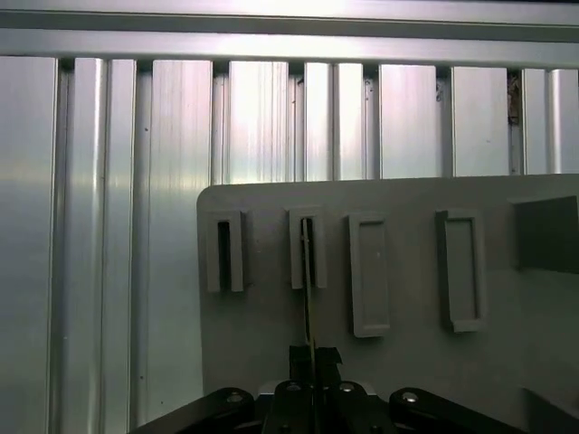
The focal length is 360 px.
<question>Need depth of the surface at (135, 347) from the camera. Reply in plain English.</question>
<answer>Seen from the camera, the surface at (135, 347) lies at a depth of 18.1 cm.</answer>
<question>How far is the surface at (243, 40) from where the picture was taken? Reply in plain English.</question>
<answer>The surface at (243, 40) is at a depth of 18.9 cm.</answer>
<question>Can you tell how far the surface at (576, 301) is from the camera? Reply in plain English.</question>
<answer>The surface at (576, 301) is at a depth of 18.3 cm.</answer>
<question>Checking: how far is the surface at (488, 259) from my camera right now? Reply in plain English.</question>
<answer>The surface at (488, 259) sits 18.1 cm from the camera.</answer>
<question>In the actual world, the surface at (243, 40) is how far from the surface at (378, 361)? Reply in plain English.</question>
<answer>The actual distance between the surface at (243, 40) and the surface at (378, 361) is close to 17.9 cm.</answer>
